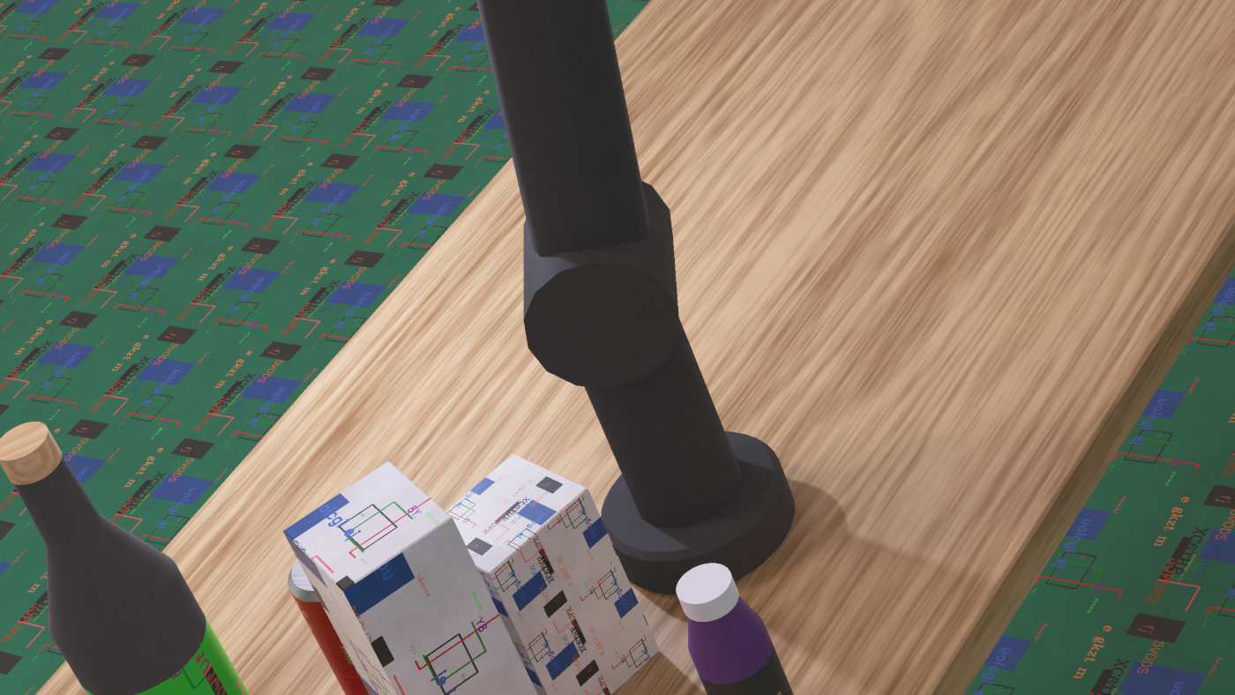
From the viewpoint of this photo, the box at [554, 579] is 1.61 m away.
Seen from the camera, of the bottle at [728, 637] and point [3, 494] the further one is point [3, 494].
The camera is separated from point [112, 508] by 3.10 m.
